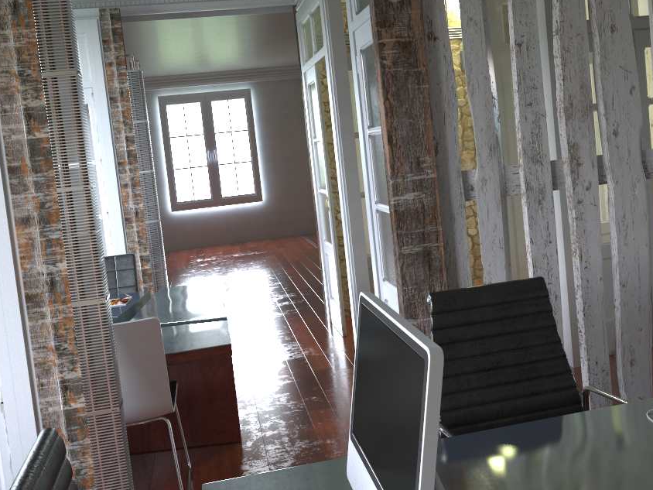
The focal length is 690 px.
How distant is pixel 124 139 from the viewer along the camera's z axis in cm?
538

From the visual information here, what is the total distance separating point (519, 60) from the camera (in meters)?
2.57

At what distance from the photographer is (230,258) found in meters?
10.4

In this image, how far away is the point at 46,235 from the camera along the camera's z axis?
239 centimetres

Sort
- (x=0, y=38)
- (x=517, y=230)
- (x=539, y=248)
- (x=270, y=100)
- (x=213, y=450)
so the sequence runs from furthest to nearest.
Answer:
(x=270, y=100)
(x=517, y=230)
(x=213, y=450)
(x=539, y=248)
(x=0, y=38)

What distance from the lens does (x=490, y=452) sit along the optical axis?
5.80ft

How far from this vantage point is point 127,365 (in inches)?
113

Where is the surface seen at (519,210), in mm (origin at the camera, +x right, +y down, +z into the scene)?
(1469, -265, 5184)

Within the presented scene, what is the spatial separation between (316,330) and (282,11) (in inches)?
112

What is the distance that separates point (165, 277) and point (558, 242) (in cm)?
303

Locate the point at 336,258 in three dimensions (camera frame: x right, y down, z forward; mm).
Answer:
(84, 109, 5514)

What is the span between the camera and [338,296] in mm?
5543

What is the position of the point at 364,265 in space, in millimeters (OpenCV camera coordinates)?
(272, 140, 4877)

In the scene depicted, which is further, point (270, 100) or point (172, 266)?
point (270, 100)

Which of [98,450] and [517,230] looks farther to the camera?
[517,230]

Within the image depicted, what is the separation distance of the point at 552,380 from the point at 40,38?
6.79 feet

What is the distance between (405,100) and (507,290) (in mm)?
767

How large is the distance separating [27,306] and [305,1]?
365cm

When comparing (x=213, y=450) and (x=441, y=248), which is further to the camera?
(x=213, y=450)

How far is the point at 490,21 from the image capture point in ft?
16.1

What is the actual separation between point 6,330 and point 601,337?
224 cm

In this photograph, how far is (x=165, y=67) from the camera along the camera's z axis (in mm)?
10501

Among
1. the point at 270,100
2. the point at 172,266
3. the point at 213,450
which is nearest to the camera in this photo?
the point at 213,450
